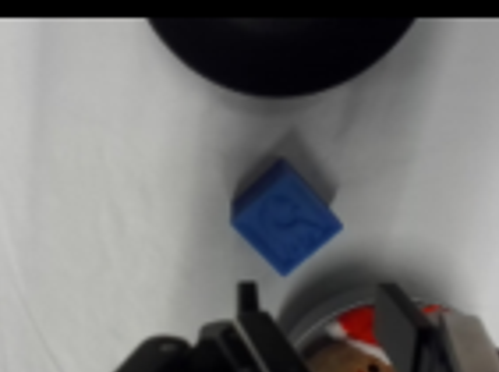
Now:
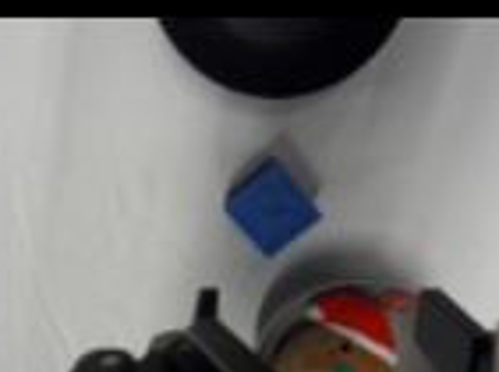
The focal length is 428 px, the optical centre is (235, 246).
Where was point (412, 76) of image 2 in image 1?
[435, 61]
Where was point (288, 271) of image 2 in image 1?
[303, 284]
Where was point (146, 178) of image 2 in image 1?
[142, 191]
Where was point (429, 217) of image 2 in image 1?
[458, 218]
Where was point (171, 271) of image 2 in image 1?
[175, 290]
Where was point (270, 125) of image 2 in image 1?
[276, 125]
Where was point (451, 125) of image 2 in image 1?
[480, 115]
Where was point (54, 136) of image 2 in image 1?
[37, 149]
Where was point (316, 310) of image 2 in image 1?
[338, 326]
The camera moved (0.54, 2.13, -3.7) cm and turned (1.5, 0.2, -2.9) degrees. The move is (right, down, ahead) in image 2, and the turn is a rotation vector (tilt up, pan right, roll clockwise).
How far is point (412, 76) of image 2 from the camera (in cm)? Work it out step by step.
In image 1: (435, 61)
Lens distortion: small
Corrected for the turn = (435, 61) rotated by (-1.5, -0.2, 2.9) degrees = (440, 85)
Shift in x = 440 − 412 = 28 px
Pixels from centre = 440 − 235 = 205 px
Depth = (focal length × move right − pixels from centre × move ahead) / shift = (428 × 0.54 − 205 × (-3.7)) / 28 = (231.12 − (-758.5)) / 28 = 989.62 / 28 = 35.3 cm
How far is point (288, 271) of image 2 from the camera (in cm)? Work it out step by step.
In image 1: (303, 284)
Lens distortion: small
Corrected for the turn = (303, 284) rotated by (-1.5, -0.2, 2.9) degrees = (299, 299)
Shift in y = 299 − 271 = 28 px
Pixels from centre = 299 − 246 = 53 px
Depth = (focal length × move down − pixels from centre × move ahead) / shift = (428 × 2.13 − 53 × (-3.7)) / 28 = (911.64 − (-196.1)) / 28 = 1107.74 / 28 = 39.6 cm
